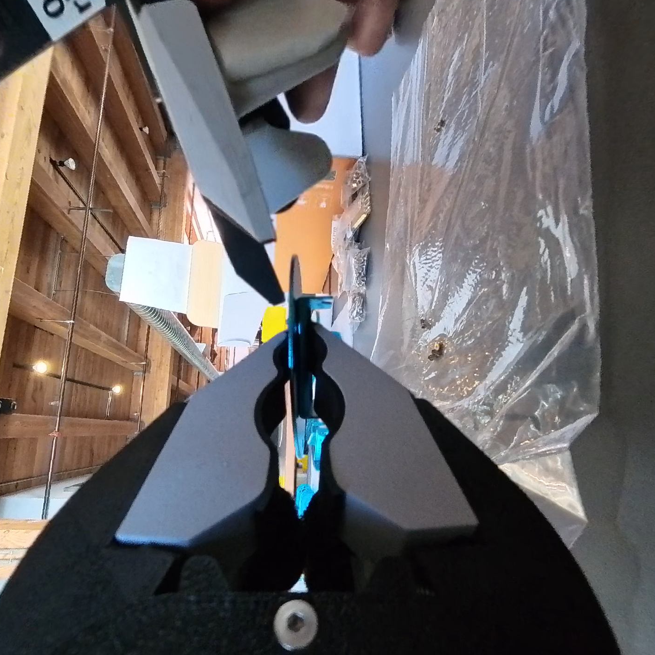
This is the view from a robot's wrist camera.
distance camera to the spot at x=341, y=411: 9 centimeters
closest to lens, the spot at x=293, y=530 or the spot at x=38, y=61: The spot at x=293, y=530
the spot at x=536, y=191 ↔ the spot at x=612, y=433 distance: 9 centimeters
d_depth(the spot at x=536, y=191, the spot at x=612, y=433): 4 centimeters
spatial distance the spot at x=29, y=456 to the spot at x=293, y=530: 526 centimeters
